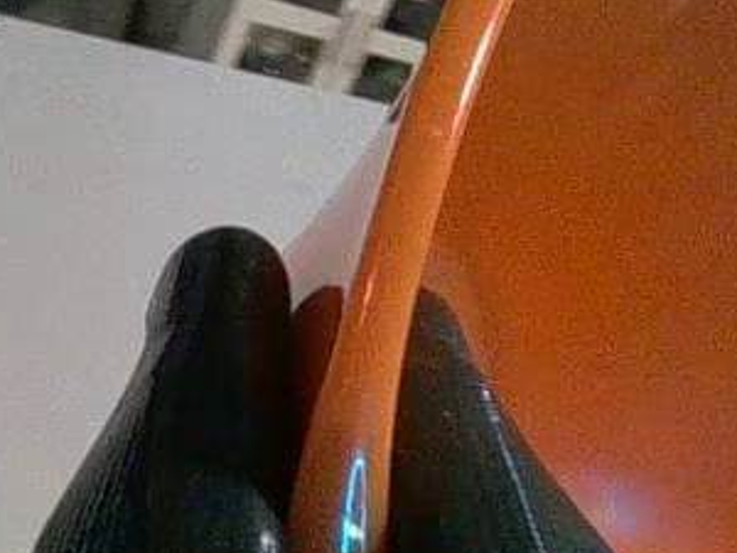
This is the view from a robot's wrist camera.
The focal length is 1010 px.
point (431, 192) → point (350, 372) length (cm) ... 1.4
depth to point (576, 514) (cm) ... 6.7
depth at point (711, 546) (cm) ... 20.1
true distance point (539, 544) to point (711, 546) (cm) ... 15.3
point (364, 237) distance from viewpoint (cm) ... 7.1
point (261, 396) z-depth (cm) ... 6.9
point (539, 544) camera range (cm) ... 6.2
